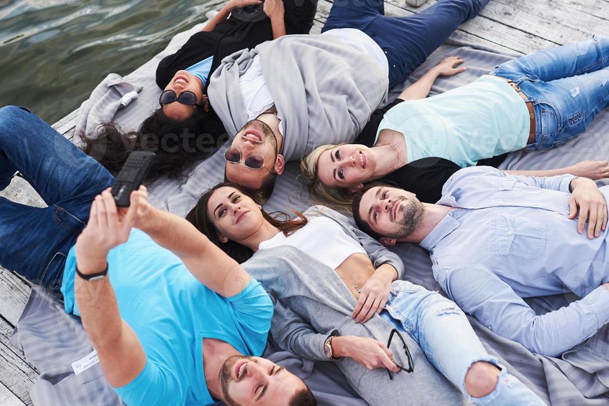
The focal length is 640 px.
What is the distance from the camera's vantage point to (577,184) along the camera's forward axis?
9.74ft

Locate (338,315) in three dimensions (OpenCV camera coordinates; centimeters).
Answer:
(14, 47, 276)

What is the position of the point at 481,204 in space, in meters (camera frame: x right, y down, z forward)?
(0.82, 0.01, 3.00)

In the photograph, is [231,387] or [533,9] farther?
[533,9]

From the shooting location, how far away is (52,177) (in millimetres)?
3107

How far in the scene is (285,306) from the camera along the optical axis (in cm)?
287

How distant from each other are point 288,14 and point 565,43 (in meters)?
1.85

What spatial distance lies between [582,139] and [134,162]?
2.76 m

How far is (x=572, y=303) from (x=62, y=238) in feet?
7.69

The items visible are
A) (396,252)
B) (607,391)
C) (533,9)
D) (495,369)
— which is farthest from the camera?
(533,9)

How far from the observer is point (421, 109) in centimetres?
343

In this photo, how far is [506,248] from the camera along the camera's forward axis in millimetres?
2843

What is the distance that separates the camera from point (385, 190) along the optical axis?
3.07 m

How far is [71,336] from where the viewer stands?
9.99ft

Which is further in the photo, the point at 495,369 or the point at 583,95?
the point at 583,95

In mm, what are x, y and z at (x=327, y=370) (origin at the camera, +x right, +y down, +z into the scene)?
(98, 727, 2849)

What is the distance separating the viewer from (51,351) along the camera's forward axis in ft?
9.81

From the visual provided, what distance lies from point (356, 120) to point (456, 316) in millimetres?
1430

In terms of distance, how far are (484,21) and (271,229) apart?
2431 millimetres

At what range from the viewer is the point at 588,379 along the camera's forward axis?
270 centimetres

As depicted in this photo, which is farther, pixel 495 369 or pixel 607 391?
pixel 607 391

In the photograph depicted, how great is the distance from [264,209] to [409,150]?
0.86m

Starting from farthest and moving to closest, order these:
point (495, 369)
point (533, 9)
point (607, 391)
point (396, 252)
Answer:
point (533, 9) → point (396, 252) → point (607, 391) → point (495, 369)
